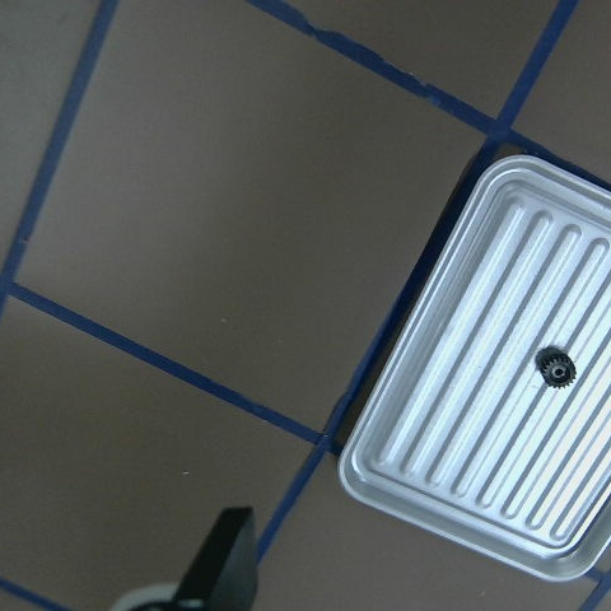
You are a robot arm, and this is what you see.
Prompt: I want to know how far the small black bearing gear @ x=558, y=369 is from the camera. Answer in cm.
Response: Maybe 39.4 centimeters.

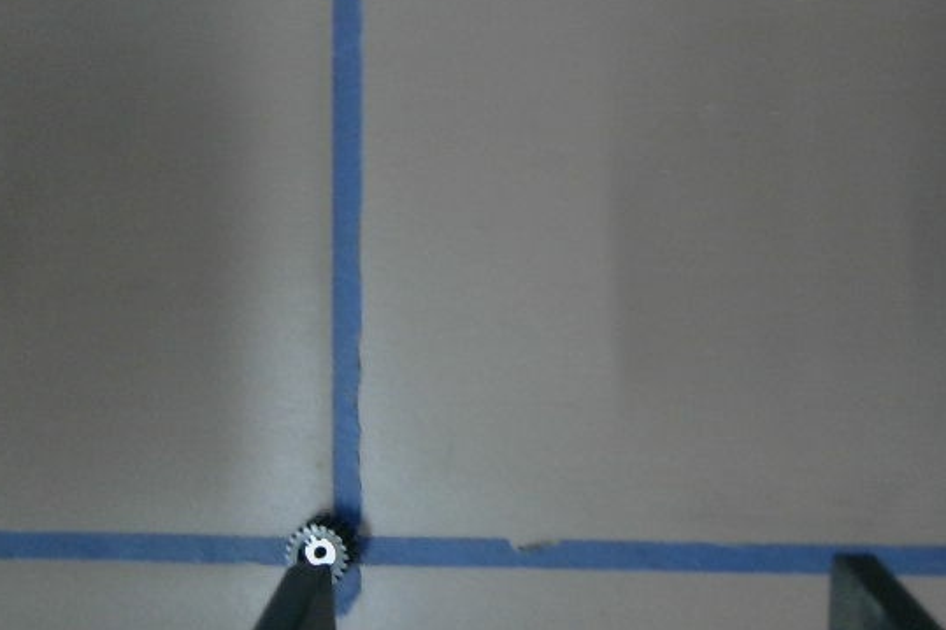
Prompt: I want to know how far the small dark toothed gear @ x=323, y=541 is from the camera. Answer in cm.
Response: Maybe 27.1 centimeters.

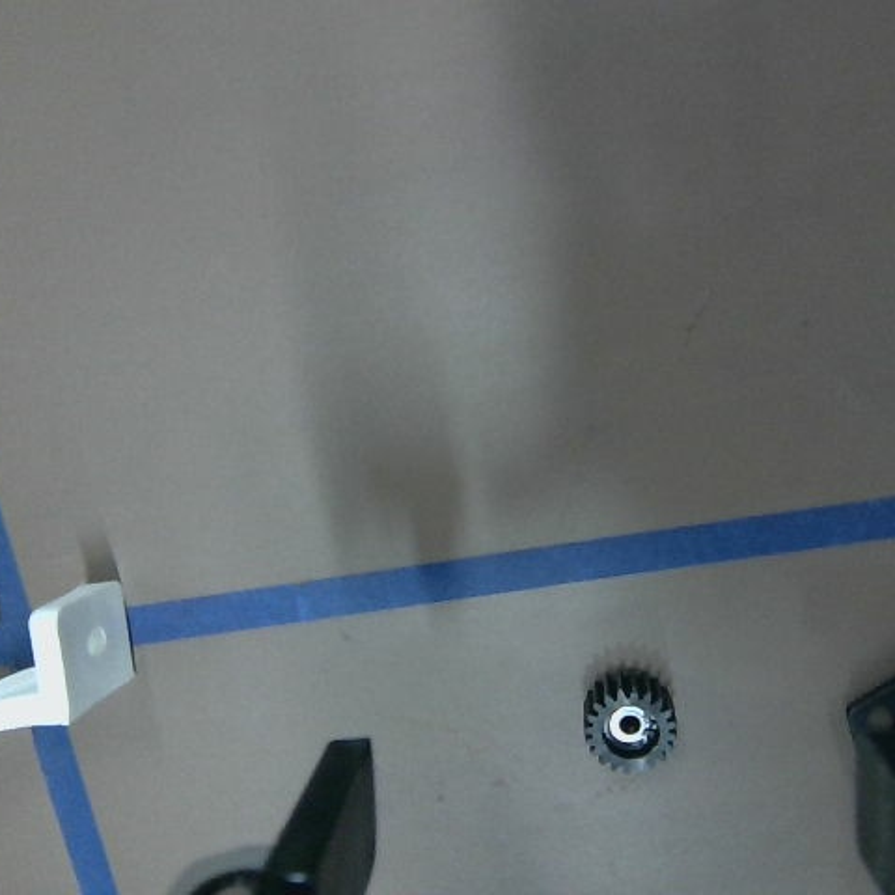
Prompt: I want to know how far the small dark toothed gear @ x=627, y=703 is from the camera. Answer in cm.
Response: Maybe 20.2 centimeters.

